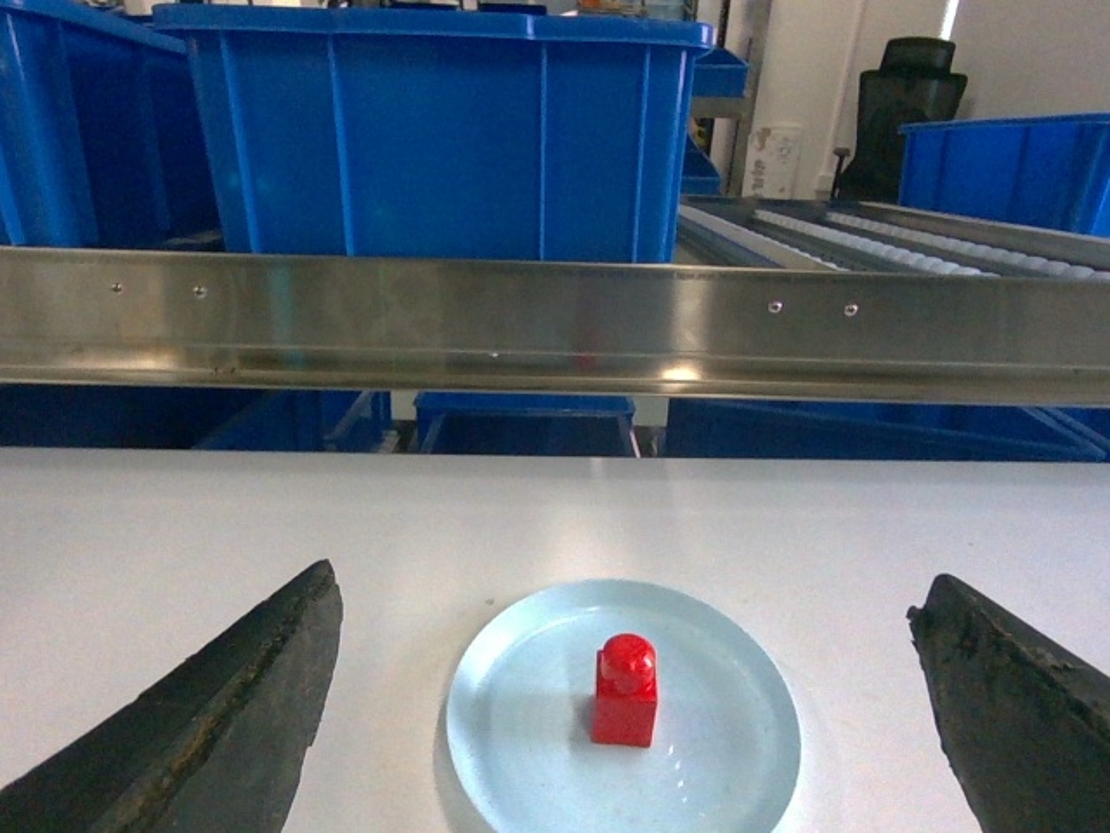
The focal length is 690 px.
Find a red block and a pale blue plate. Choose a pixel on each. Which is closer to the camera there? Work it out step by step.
Red block: pixel (625, 689), depth ≈ 34.5 cm
Pale blue plate: pixel (729, 696), depth ≈ 38.5 cm
Compare the depths: 34.5 < 38.5
Closer to the camera: red block
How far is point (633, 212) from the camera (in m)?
0.477
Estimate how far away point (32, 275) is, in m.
0.474
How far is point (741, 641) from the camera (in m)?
0.405
